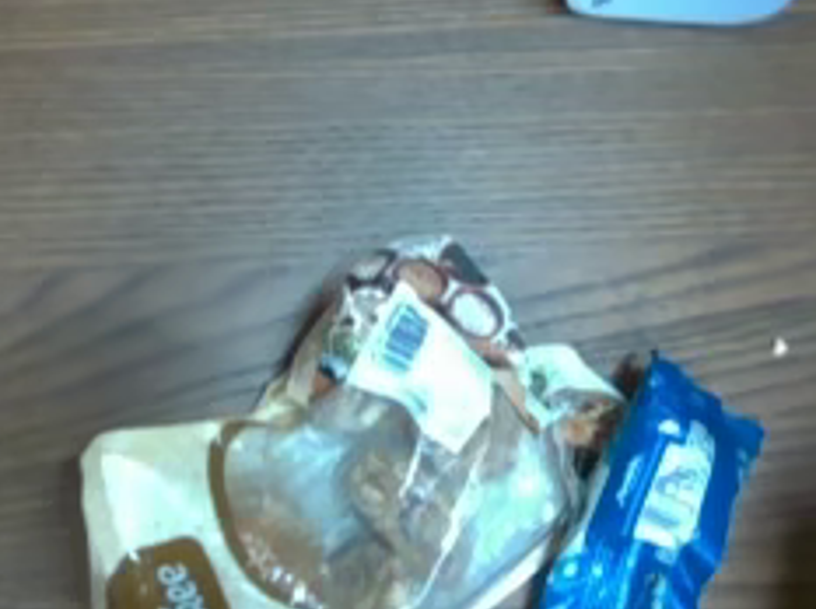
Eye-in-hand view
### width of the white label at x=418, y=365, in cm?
Approximately 3.1 cm.

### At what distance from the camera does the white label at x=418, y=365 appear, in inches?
The depth is 15.6 in.

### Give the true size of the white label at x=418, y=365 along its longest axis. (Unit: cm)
It's 4.9 cm long.

